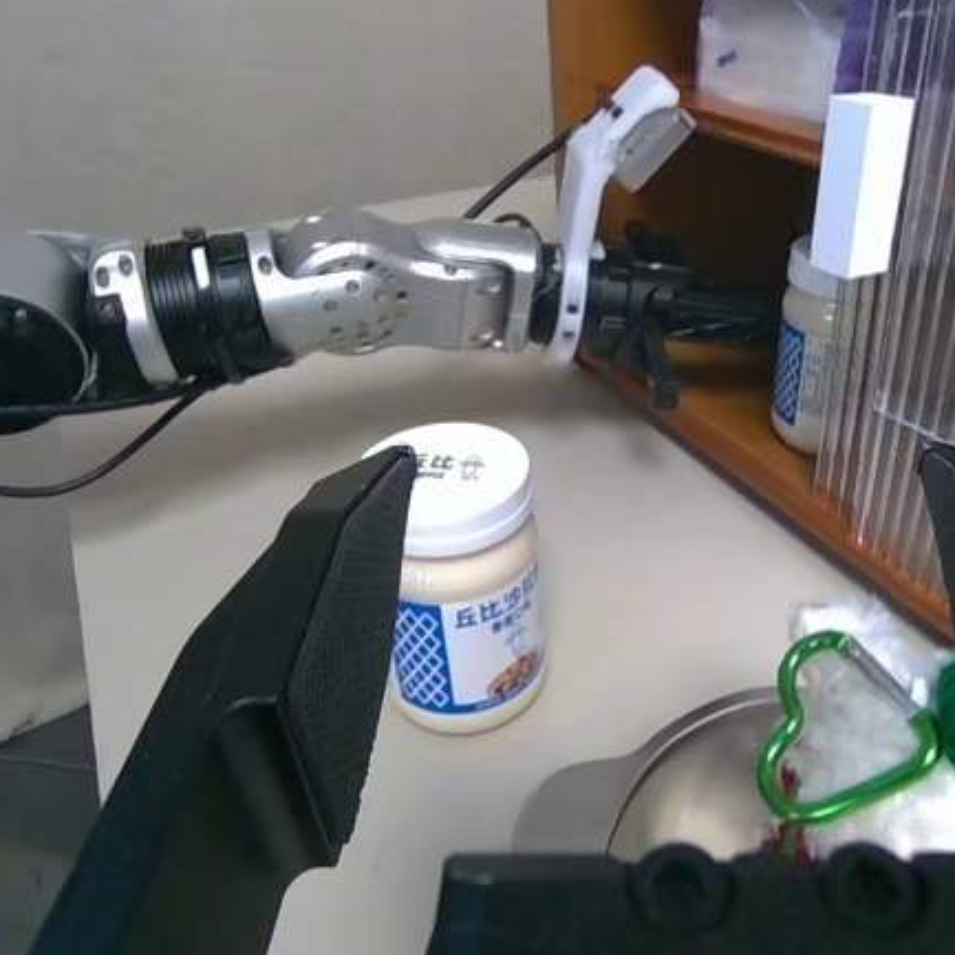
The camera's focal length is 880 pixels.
Which way should the camera pan to bring the green heart-shaped clip to the centre of the view, left or right?
Right.
Would shifting the green heart-shaped clip a little to the right in the picture bring it closer to the white bottle seen at (468,636) there?
No.
